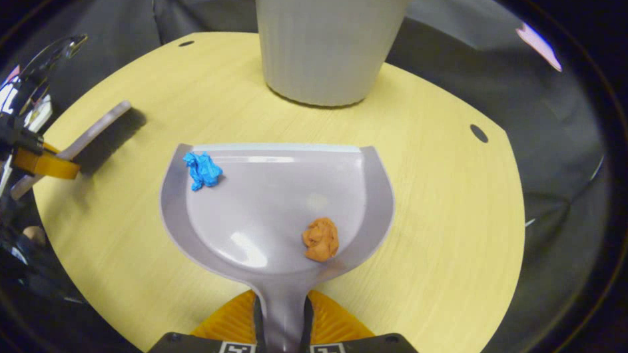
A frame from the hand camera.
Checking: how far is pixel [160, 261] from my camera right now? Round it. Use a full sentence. Pixel [160, 261] has a depth from the camera of 15 centimetres.
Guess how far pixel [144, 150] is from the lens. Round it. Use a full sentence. The camera is separated from pixel [144, 150] by 22 centimetres.
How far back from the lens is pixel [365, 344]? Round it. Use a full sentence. Pixel [365, 344] appears at a camera distance of 6 centimetres.
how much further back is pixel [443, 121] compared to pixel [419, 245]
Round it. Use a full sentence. The camera's distance to pixel [443, 121] is greater than its distance to pixel [419, 245] by 14 centimetres.
